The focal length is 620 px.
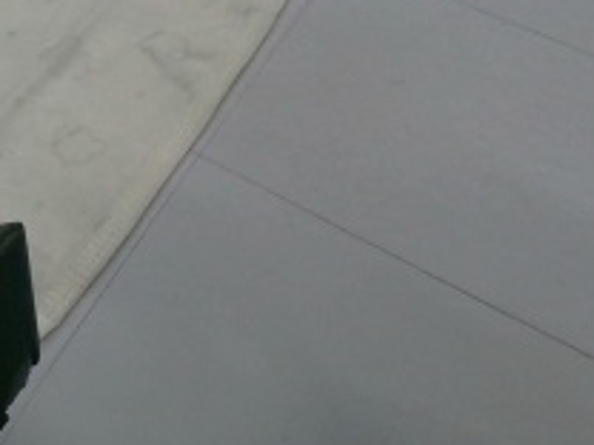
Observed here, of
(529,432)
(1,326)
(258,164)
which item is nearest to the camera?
(1,326)

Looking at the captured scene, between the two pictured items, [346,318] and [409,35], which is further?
[409,35]

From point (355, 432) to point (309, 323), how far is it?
30mm

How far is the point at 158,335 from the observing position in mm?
169

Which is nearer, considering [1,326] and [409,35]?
[1,326]

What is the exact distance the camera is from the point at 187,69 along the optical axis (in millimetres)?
199

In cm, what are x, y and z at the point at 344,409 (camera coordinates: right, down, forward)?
(1.2, 4.8, 16.2)

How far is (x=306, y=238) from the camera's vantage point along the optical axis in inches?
7.05

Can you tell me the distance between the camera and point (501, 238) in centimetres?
17.8

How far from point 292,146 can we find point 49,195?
74 millimetres

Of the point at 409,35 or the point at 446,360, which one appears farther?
the point at 409,35

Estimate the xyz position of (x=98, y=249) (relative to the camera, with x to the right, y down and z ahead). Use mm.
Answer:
(-57, 8, 176)

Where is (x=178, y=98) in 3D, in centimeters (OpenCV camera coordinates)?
(-3.8, -3.9, 19.5)

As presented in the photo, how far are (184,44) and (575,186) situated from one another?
0.13 m

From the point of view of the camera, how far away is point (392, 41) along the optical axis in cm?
20.4

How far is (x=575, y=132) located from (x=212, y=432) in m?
0.14

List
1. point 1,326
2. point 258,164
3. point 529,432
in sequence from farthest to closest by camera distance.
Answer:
point 258,164 > point 529,432 > point 1,326

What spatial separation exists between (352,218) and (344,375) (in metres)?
0.04

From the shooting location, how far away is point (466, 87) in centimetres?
19.7

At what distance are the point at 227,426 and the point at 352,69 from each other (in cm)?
11.5

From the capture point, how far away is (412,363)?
0.544 ft

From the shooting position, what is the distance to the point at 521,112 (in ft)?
0.64

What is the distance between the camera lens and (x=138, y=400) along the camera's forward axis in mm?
163
